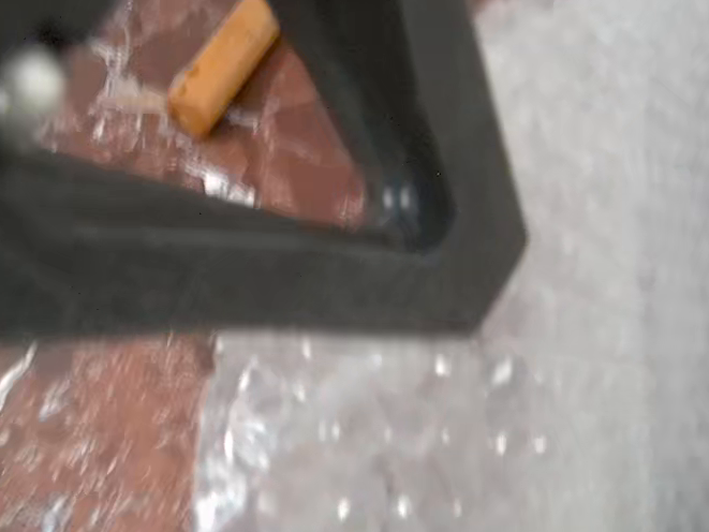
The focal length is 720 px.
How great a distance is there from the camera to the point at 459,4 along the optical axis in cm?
6.7

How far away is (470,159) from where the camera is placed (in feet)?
0.256

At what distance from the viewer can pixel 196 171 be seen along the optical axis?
30.0cm

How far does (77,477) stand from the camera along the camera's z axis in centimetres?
23.6

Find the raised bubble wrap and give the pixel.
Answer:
(640, 325)
